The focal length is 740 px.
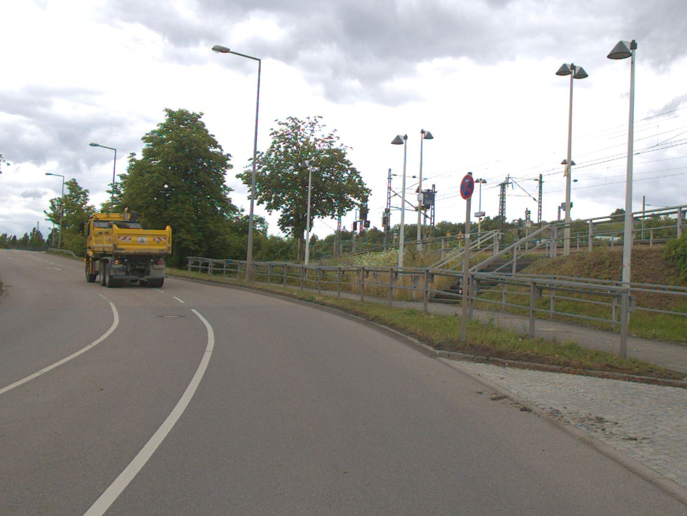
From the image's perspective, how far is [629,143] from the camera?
52.2 ft

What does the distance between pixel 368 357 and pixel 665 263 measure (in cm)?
998

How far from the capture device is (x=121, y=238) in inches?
1264

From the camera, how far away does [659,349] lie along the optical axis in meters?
12.4

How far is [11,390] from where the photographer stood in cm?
905

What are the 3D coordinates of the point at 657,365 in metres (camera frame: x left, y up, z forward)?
(-4.38, -1.43, 10.11)

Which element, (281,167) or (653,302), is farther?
(281,167)

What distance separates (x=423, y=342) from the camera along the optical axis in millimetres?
13067

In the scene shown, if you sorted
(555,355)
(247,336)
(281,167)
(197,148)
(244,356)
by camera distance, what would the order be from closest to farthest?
(555,355) → (244,356) → (247,336) → (281,167) → (197,148)

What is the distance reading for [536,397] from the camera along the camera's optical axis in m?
8.58

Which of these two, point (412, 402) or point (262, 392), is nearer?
point (412, 402)

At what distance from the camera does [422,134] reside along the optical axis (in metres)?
35.0

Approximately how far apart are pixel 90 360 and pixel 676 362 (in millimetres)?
8955

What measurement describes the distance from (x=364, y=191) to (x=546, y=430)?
3570cm

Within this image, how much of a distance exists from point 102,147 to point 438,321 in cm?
5864

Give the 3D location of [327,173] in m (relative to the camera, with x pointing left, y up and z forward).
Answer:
(0.92, 4.68, 43.02)

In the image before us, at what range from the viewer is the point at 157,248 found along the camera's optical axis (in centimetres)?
3281

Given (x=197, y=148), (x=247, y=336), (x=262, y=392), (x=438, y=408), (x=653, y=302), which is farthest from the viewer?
(x=197, y=148)

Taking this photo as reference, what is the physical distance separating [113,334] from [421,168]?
72.3 feet

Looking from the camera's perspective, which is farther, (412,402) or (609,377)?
(609,377)

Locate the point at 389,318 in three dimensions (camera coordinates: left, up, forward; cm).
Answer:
(-103, -129, 1644)

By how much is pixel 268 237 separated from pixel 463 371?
51.2 metres

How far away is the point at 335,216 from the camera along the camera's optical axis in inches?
1764
